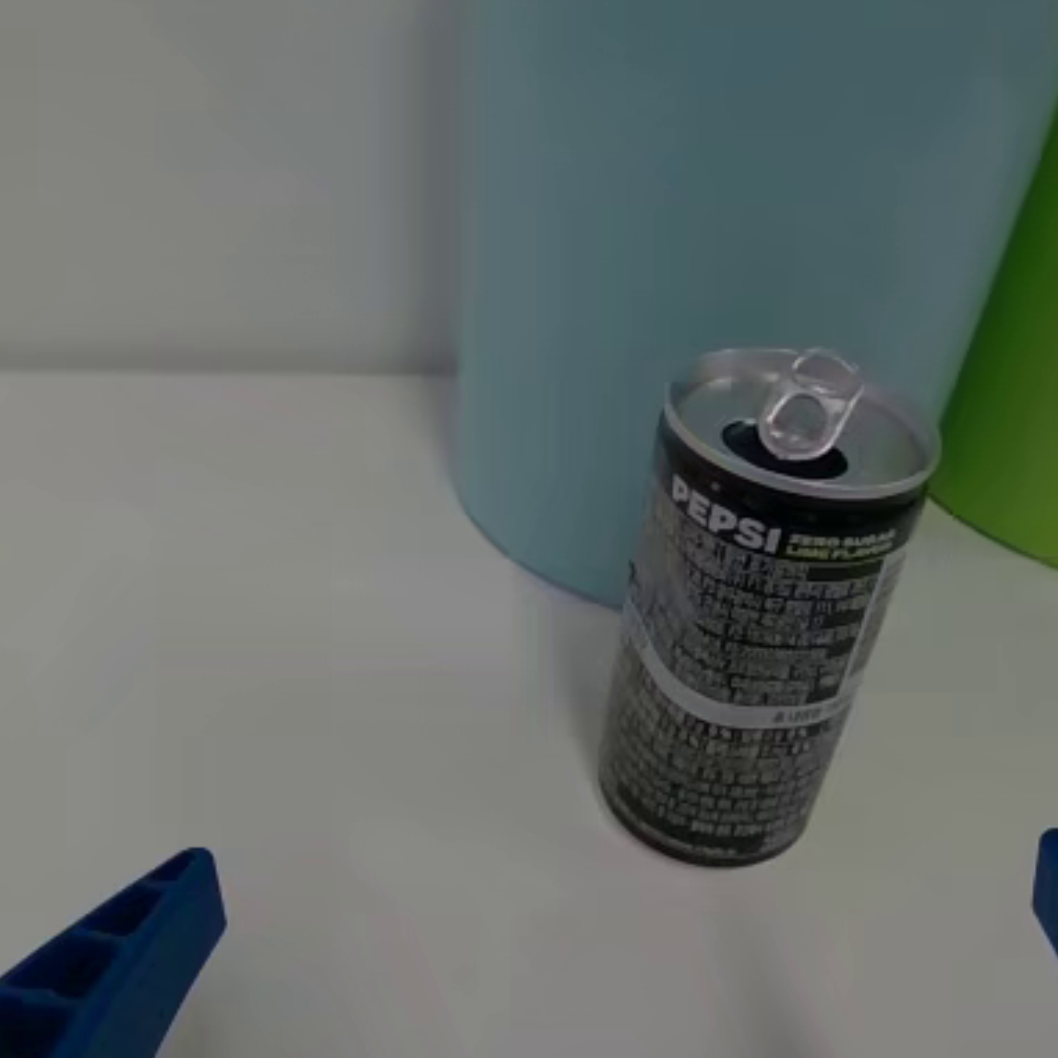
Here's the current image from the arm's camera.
A gripper closing on the can needs an opening of about 5.1 centimeters.
In real life, the can is about 11.3 centimeters long.
Relative to the camera, the light blue bin sits at a depth of 22.9 centimeters.
